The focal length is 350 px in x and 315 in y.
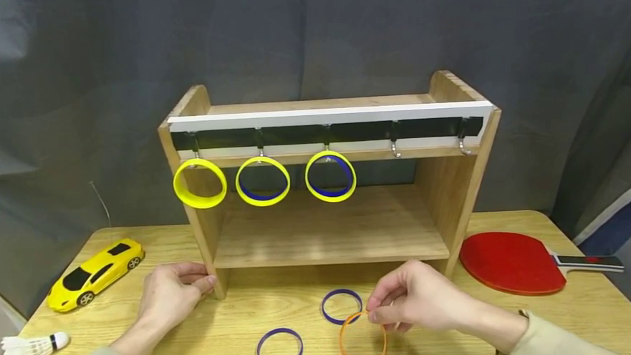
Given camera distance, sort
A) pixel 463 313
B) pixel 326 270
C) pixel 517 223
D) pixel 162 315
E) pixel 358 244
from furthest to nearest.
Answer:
pixel 517 223
pixel 326 270
pixel 358 244
pixel 162 315
pixel 463 313

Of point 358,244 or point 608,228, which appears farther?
point 608,228

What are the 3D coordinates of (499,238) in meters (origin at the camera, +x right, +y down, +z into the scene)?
(0.347, 0.127, 0.691)

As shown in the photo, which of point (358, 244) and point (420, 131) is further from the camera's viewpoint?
point (358, 244)

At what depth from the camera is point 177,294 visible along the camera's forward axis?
494mm

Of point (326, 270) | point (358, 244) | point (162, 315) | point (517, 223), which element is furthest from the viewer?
point (517, 223)

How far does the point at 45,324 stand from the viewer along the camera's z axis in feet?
1.966

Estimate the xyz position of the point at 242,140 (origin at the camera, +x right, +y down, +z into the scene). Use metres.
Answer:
(-0.088, -0.049, 0.414)

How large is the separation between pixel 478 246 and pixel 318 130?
455 mm

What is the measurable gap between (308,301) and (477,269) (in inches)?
11.85

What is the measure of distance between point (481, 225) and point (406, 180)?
0.195 m

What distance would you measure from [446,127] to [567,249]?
44.1 cm

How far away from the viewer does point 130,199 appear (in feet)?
2.390

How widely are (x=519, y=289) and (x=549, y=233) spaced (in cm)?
18.2

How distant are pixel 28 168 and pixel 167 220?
0.305 meters

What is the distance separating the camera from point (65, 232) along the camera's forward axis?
0.697 m

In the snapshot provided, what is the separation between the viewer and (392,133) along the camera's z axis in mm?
415

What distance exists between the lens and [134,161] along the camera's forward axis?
0.653 meters

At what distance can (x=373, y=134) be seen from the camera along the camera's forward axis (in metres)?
0.420

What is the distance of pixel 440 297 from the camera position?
0.414 metres

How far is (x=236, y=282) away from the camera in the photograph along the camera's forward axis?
65.1 cm

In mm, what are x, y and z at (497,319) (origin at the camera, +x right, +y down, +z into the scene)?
(189, 164, 386)

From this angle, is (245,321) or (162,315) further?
(245,321)
